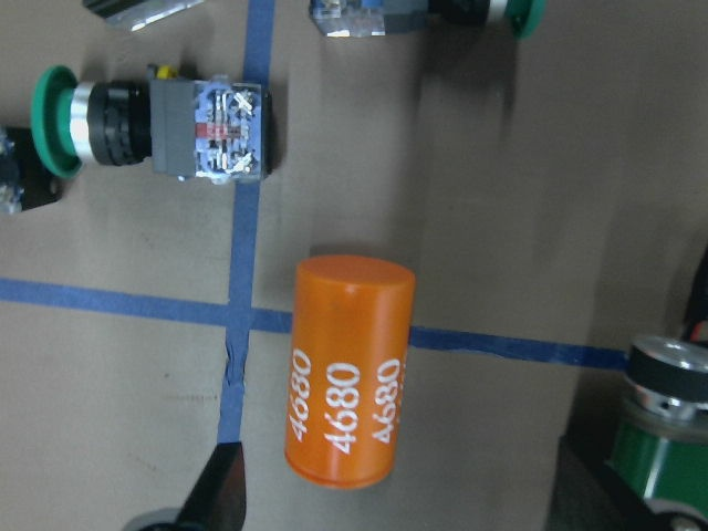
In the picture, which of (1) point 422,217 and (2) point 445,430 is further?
(2) point 445,430

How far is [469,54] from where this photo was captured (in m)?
0.203

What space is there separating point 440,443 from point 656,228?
13.6 centimetres

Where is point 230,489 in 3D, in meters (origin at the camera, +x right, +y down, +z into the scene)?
(-0.032, 0.057, 0.131)

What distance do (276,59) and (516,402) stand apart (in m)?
0.183

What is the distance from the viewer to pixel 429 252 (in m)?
0.221

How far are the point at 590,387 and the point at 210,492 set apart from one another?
186 millimetres

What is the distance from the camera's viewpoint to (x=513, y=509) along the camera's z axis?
9.92 inches

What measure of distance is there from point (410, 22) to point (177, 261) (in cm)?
13.2

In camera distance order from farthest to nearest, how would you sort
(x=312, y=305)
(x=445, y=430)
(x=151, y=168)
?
(x=445, y=430) → (x=151, y=168) → (x=312, y=305)

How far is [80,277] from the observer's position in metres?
0.216

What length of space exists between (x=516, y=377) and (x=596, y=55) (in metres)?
0.141

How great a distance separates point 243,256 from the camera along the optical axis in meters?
0.218

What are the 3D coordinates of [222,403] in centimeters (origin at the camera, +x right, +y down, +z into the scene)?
(-6.1, 6.1, 23.2)

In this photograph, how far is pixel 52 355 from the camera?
22.3 centimetres

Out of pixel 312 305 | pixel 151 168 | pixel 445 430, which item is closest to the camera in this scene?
pixel 312 305

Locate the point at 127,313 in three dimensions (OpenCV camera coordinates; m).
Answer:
(-0.099, 0.020, 0.221)

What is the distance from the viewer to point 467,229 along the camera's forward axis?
0.719 ft

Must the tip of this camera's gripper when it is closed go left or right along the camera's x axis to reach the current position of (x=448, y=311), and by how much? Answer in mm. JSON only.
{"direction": "right", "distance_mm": 28}

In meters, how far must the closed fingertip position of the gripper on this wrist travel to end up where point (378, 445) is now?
0.036

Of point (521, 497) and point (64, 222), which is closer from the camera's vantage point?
point (64, 222)

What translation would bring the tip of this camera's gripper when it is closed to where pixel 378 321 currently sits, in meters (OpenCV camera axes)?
(-0.005, -0.038, 0.021)

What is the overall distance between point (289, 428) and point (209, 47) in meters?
0.152

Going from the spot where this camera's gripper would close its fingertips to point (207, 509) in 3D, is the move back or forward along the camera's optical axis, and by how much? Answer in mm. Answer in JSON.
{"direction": "back", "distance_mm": 48}

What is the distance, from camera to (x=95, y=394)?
0.228 metres

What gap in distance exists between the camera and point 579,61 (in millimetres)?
206

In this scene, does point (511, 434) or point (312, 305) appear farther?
point (511, 434)
